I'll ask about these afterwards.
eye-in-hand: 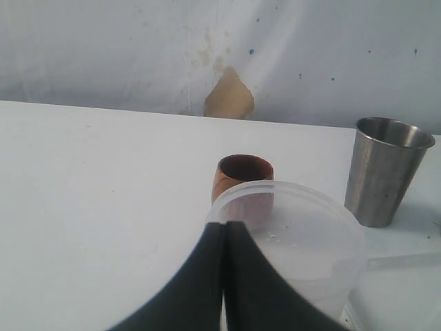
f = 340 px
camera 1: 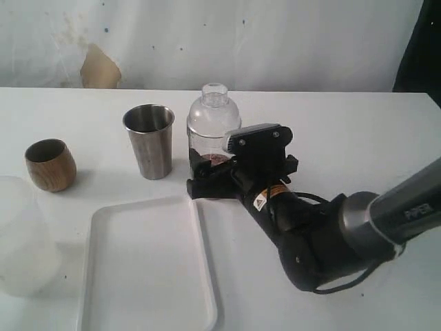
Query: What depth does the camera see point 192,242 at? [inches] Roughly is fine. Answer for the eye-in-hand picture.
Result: about 16 inches
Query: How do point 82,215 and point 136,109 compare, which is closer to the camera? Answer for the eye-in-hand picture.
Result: point 82,215
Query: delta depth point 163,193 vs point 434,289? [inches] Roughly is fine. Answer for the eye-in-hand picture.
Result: about 5 inches
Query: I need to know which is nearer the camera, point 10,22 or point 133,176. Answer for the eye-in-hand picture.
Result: point 133,176
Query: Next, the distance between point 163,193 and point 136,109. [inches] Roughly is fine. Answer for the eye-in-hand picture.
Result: about 15 inches
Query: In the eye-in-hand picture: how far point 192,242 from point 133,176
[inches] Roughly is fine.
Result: about 7 inches
